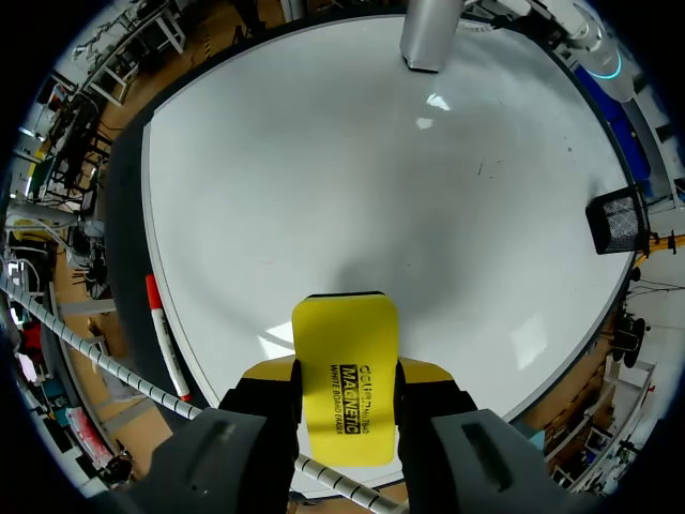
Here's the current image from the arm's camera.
Prompt: I want to know how far the point at <217, 232> is from the camera. Answer in mm. Reply in plain English.
Response: The scene depth at the point at <217, 232> is 179mm.

Prompt: Say the depth of the point at <512, 337>. Answer in mm. Reply in plain English.
Response: The point at <512, 337> appears at a camera distance of 168mm.

Prompt: need distance the point at <217, 232> to the point at <231, 283>
Answer in mm. Reply in plain English.
Response: The direct distance between the point at <217, 232> and the point at <231, 283> works out to 48mm.

